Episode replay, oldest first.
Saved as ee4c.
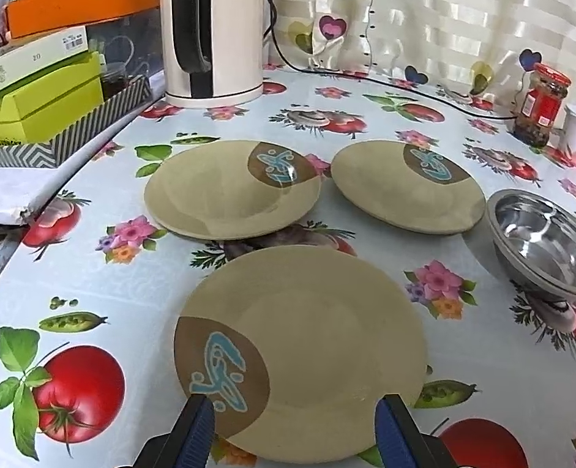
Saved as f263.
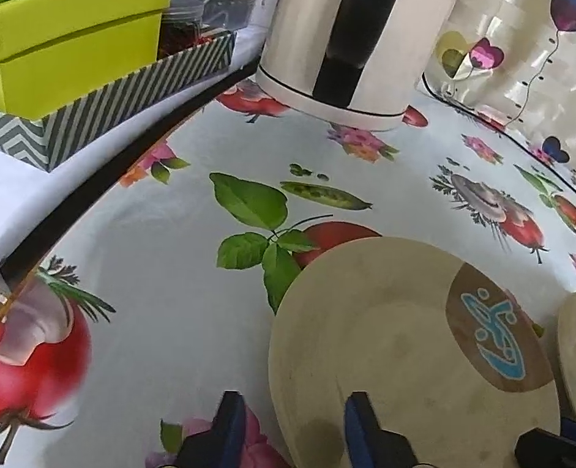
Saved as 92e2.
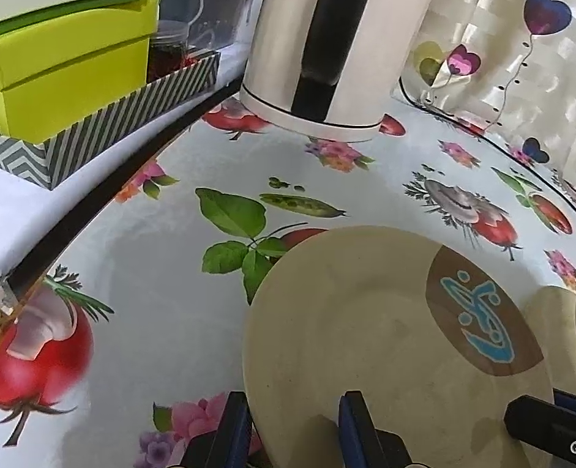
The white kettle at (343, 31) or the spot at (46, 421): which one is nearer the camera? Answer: The spot at (46, 421).
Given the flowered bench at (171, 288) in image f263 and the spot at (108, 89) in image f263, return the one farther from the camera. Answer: The spot at (108, 89) in image f263.
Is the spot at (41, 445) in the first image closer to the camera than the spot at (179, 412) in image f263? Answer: No.
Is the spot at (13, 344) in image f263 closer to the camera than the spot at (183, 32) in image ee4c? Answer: Yes.
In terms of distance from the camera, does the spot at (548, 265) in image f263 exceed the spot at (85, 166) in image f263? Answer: Yes.
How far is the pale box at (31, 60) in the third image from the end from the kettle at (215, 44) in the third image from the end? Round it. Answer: 23cm.
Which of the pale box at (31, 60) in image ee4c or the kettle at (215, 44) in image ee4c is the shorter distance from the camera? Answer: The pale box.
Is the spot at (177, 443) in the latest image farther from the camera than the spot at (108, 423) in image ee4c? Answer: No.
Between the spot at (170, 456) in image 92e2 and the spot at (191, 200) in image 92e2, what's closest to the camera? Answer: The spot at (170, 456) in image 92e2.
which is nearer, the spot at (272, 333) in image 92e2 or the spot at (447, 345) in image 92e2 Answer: The spot at (272, 333) in image 92e2.
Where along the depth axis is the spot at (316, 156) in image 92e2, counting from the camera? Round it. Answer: 30cm.
